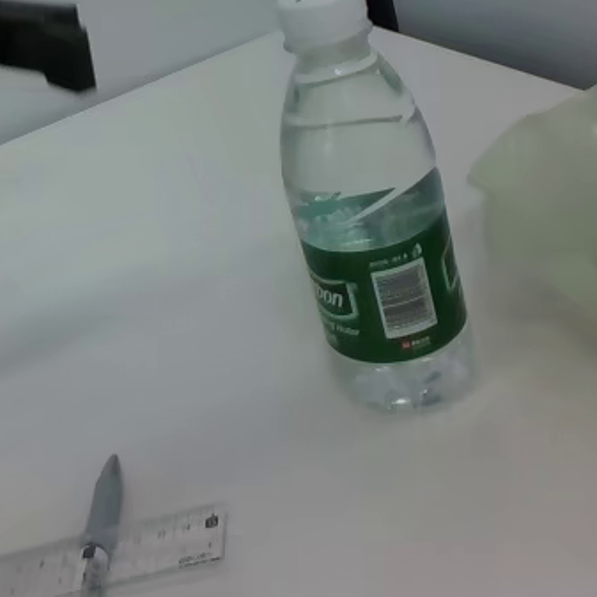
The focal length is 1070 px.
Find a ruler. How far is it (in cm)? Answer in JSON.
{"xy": [52, 562], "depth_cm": 41.6}
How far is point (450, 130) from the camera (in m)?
0.656
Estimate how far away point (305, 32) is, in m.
0.383
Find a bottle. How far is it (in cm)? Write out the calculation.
Pixel: (371, 229)
Opposite edges: (289, 210), (439, 176)
Size in pixels = sqrt((439 - 289)^2 + (210 - 176)^2) = 154 px
Actual size: about 5.8 cm
Distance = focal length * actual size / size in pixels = 1070 * 5.8 / 154 = 40.3 cm
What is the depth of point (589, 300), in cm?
42.0
